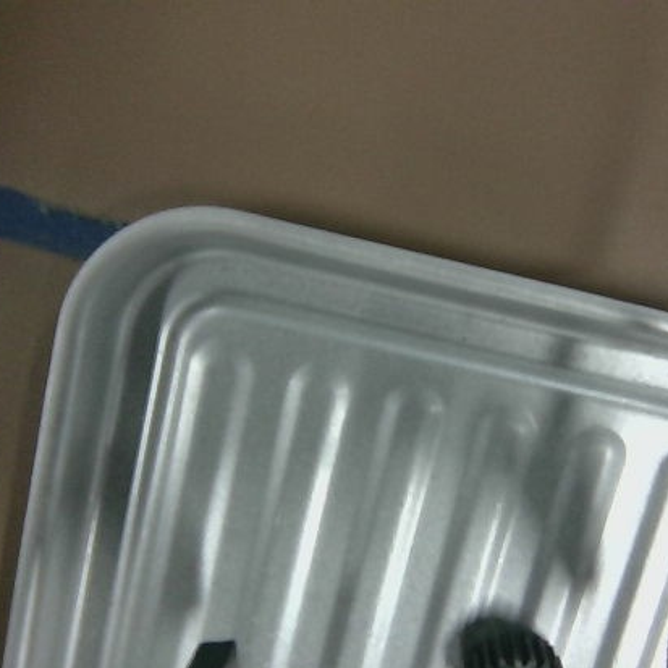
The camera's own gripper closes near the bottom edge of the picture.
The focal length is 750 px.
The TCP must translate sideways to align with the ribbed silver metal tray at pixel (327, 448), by 1 in left.
